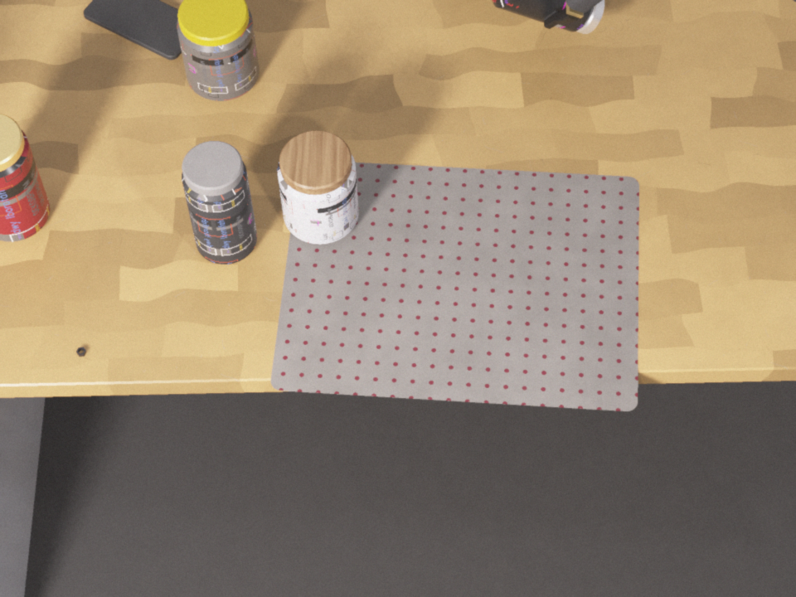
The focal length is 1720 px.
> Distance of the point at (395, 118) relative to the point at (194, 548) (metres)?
0.99m
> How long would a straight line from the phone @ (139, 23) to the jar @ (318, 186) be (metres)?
0.41m
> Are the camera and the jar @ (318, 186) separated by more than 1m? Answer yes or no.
Yes
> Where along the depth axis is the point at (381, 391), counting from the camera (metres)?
1.87m
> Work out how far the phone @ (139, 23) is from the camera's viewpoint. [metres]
2.14m
